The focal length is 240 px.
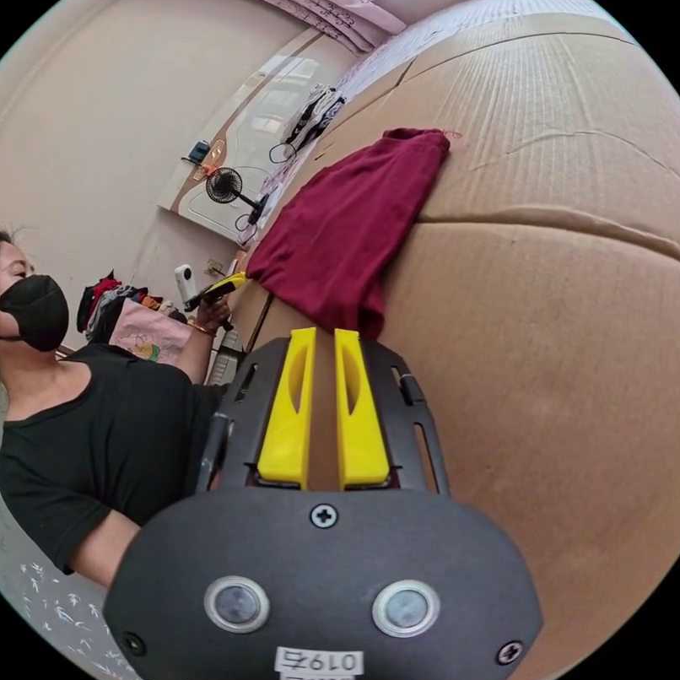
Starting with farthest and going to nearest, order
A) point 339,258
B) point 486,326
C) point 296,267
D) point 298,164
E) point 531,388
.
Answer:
point 298,164 → point 296,267 → point 339,258 → point 486,326 → point 531,388

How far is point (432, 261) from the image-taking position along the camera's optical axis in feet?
0.781

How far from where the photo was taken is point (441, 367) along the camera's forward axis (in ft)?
0.649

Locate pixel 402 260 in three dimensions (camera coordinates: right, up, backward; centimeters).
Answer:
(7.7, 9.5, -27.1)

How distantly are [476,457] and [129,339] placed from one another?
2067mm

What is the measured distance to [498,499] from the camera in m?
0.124

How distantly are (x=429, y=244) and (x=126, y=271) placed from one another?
2.496 m

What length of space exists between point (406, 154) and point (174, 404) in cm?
63.7

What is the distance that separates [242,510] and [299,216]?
651 millimetres

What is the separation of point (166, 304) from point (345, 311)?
208.1 cm

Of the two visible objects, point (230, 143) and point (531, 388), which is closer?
point (531, 388)

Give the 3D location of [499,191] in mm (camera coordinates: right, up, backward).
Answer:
(171, 152, -188)

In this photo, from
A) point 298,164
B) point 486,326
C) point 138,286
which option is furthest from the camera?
point 138,286

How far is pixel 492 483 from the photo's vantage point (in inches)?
5.22

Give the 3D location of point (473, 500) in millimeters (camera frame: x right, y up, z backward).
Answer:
(101, -119, -137)

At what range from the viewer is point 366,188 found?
35.6 centimetres

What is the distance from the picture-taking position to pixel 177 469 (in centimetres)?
34.6

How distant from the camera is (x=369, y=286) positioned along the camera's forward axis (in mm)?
267

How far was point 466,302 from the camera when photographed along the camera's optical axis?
7.71 inches

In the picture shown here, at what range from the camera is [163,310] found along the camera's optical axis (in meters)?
1.611

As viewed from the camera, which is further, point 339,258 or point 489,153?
point 339,258

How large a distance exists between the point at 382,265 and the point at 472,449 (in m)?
0.209
